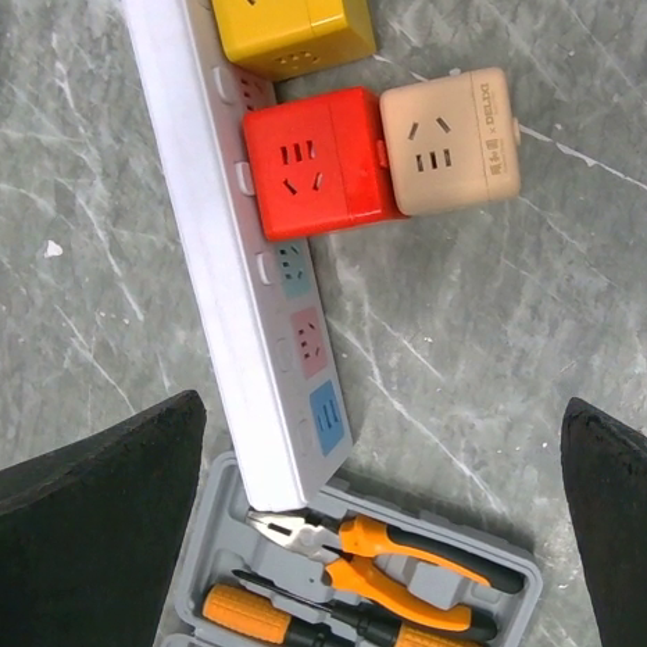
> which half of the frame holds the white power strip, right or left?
left
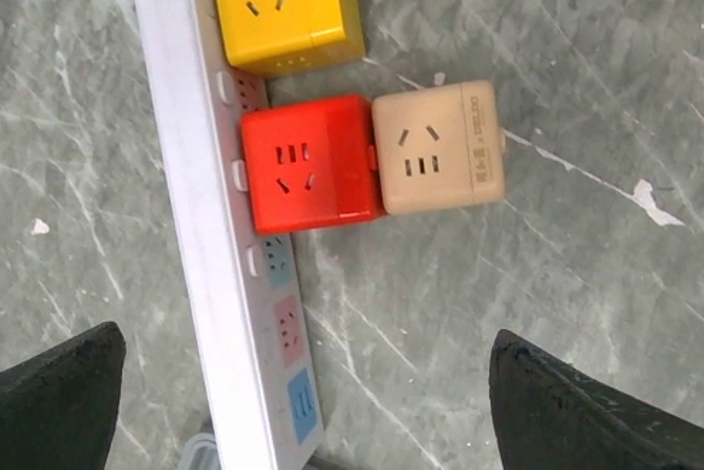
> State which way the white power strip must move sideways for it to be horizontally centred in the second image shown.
right
